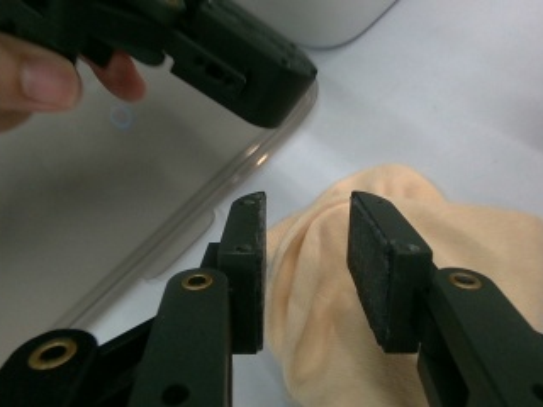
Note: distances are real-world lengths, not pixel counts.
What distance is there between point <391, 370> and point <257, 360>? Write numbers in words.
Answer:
Six centimetres.
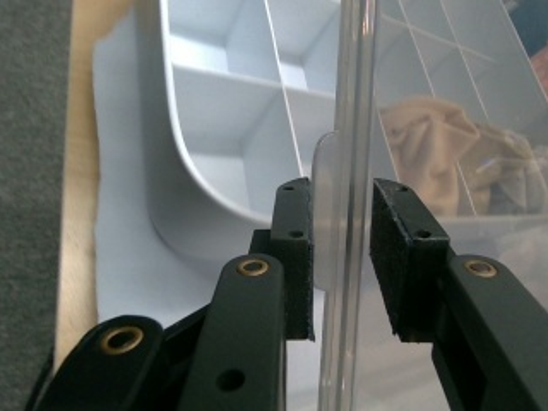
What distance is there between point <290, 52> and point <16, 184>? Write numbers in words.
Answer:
Seventy-four centimetres.
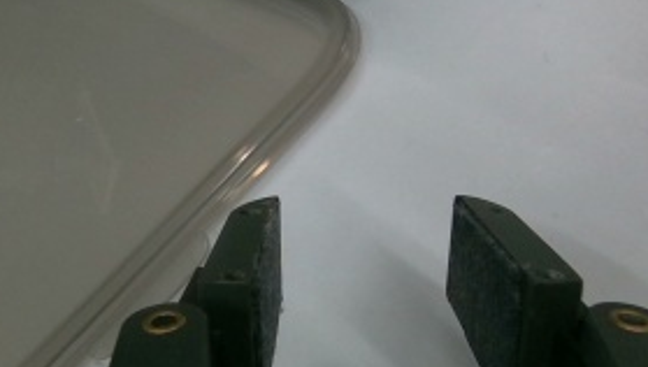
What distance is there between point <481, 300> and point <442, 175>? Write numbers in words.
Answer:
Seven centimetres.
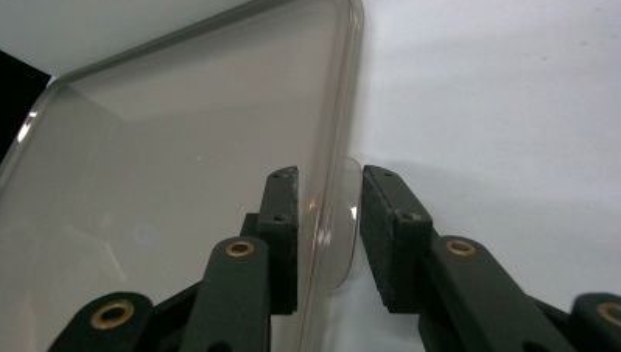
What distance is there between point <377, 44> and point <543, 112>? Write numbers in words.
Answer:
Seven centimetres.
